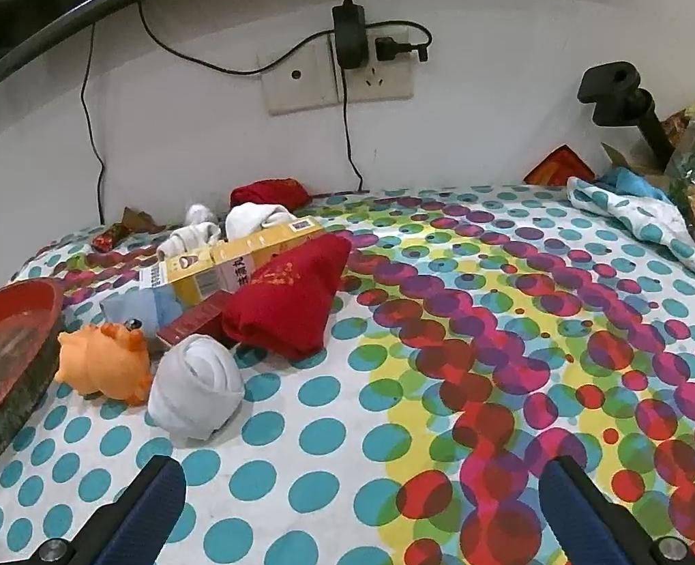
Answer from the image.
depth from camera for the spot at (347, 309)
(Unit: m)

around 0.31 m

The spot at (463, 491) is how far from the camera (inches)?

around 7 in

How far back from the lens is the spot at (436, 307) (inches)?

around 12 in

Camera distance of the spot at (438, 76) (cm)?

around 44 cm

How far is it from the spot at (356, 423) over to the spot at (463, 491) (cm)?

around 7 cm

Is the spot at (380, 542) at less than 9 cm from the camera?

no

